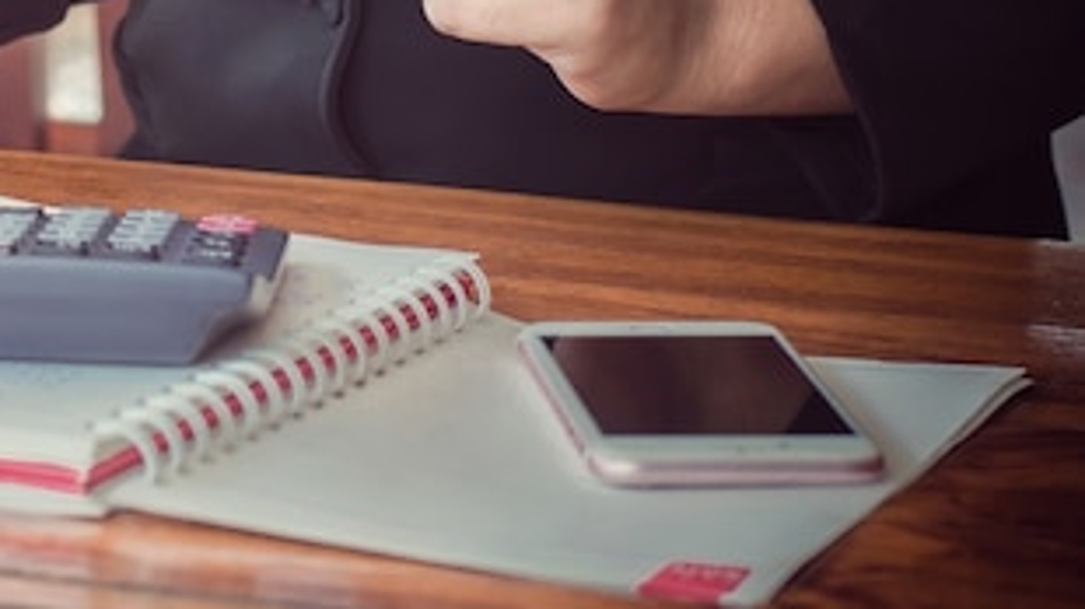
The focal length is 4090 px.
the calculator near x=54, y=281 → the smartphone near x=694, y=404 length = 16 cm.
